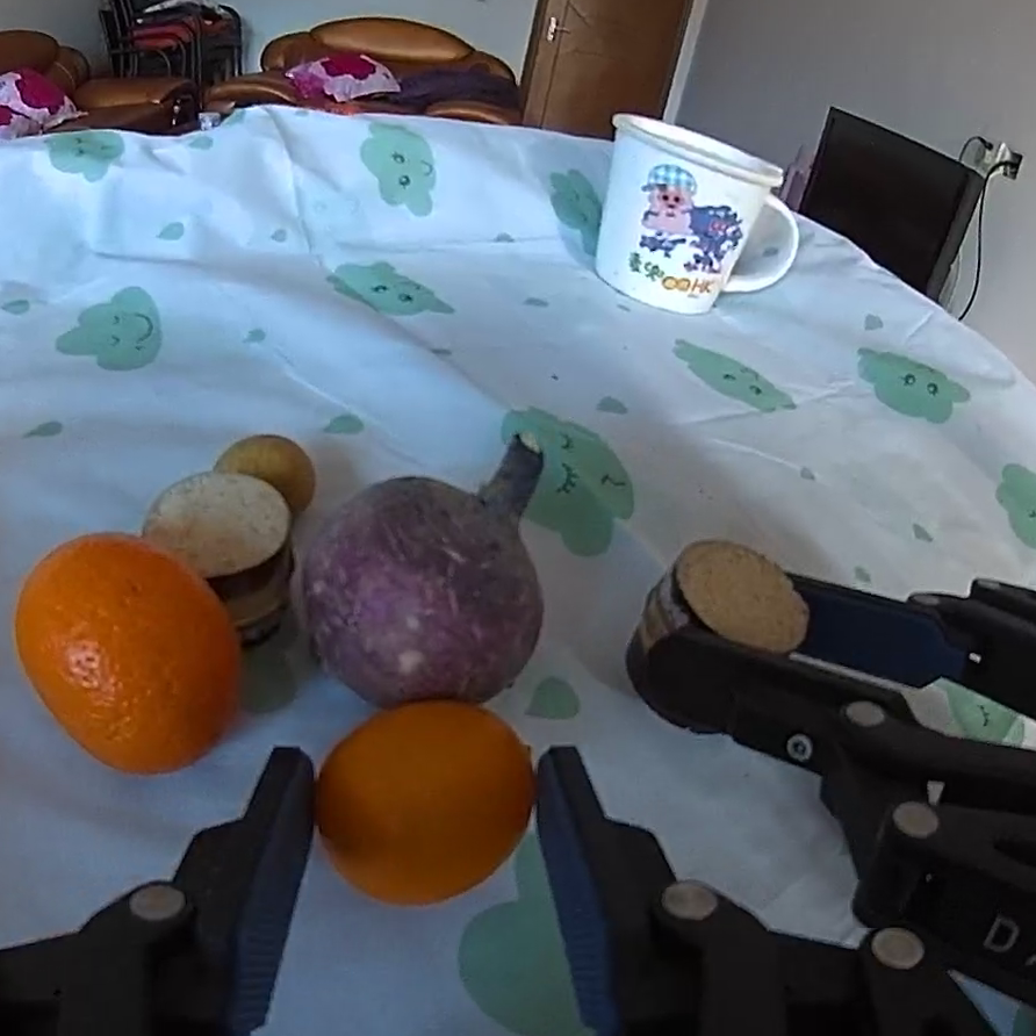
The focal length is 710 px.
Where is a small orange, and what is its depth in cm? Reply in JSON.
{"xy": [424, 800], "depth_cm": 10.8}
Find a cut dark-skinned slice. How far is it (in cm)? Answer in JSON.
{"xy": [223, 530], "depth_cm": 14.6}
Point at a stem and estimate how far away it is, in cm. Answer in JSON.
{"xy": [513, 476], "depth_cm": 13.2}
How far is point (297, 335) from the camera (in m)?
0.255
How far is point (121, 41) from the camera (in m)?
2.762
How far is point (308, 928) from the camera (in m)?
0.118
